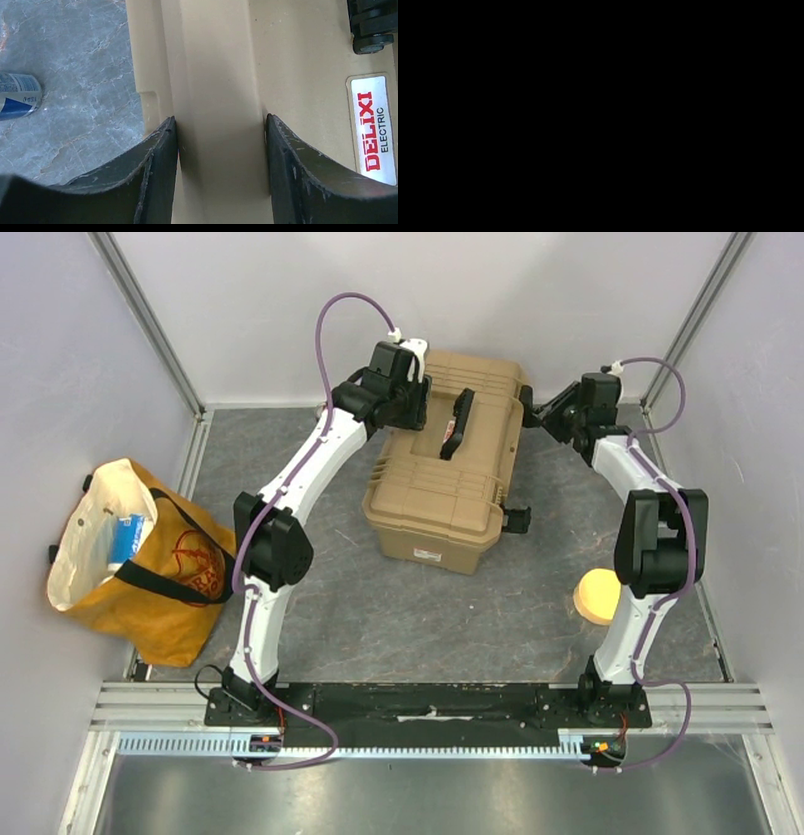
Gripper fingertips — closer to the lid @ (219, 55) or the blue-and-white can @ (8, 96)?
the lid

